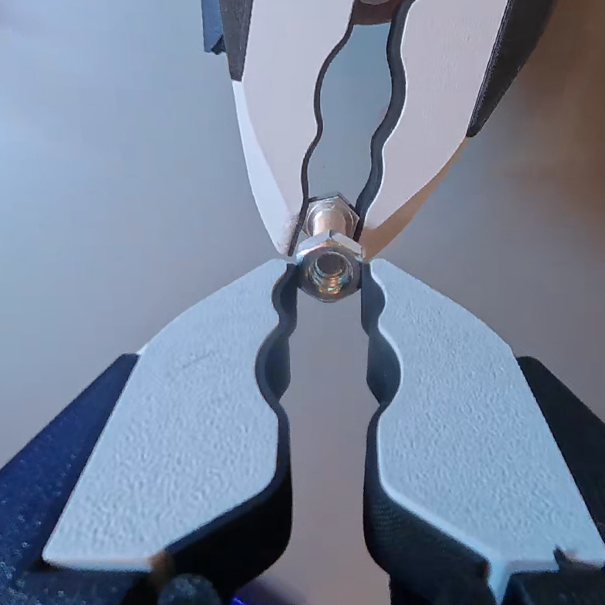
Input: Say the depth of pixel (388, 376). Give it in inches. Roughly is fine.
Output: About 4 in.
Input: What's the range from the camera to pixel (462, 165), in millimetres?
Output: About 306 mm.
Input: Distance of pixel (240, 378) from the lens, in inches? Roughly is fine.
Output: About 4 in.
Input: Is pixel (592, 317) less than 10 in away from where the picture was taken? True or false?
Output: False.
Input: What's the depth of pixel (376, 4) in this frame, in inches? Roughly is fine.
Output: About 7 in.
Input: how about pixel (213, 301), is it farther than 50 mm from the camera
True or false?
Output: True.
